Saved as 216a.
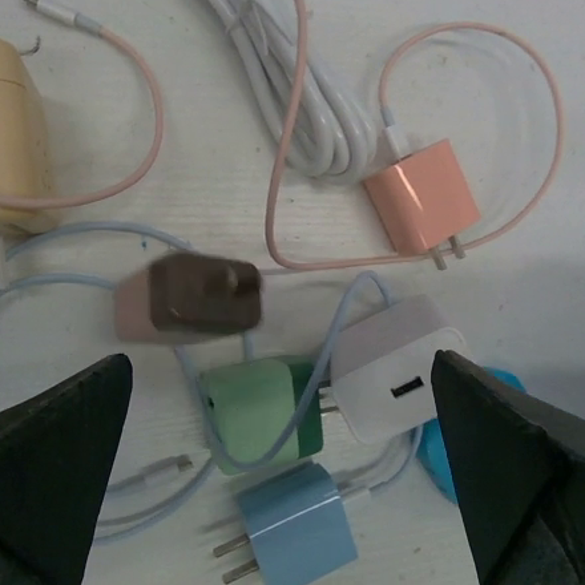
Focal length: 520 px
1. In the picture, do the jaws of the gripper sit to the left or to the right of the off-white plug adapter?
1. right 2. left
2
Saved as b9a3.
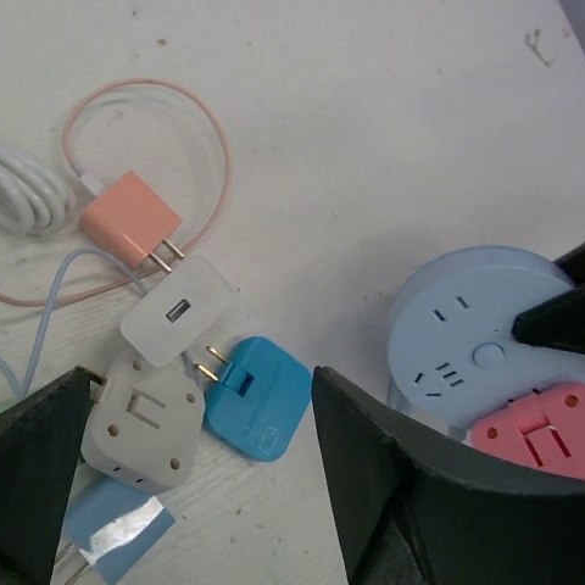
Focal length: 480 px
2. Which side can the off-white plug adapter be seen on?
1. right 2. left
2
